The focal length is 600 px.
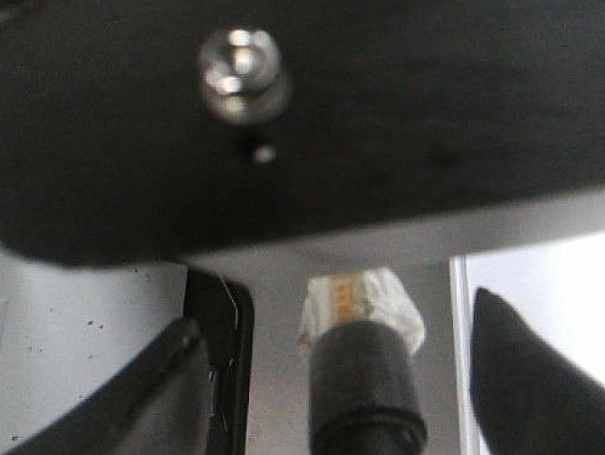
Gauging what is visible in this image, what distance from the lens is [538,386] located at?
84mm

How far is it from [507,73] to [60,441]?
67 millimetres

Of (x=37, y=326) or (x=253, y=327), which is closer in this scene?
(x=37, y=326)

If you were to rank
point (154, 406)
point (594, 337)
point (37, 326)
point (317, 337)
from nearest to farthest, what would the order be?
point (154, 406), point (317, 337), point (594, 337), point (37, 326)

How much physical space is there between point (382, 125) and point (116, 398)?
5.5cm

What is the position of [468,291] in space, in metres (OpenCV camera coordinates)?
(0.128, 0.049, 0.459)

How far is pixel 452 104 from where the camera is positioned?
0.059m

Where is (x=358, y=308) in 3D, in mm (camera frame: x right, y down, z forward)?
(12, 17, 123)

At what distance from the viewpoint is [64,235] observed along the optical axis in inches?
2.41

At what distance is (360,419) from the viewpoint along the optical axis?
9.8 centimetres

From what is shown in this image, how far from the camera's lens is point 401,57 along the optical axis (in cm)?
5.9

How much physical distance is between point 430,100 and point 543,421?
0.150ft

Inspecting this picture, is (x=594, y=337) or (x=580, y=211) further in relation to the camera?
(x=594, y=337)

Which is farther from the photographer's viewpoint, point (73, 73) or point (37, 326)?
point (37, 326)

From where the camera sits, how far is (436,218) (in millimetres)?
61

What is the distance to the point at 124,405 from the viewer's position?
0.084 metres

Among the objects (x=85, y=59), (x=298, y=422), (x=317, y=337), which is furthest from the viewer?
(x=298, y=422)

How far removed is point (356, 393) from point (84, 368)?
678mm

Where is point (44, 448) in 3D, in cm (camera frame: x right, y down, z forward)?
(-3.0, 2.6, 7.5)

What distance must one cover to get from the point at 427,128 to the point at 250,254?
0.073 ft

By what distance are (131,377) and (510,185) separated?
6.2 cm

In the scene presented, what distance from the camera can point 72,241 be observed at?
6.1 centimetres

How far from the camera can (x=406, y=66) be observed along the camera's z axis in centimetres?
5.9
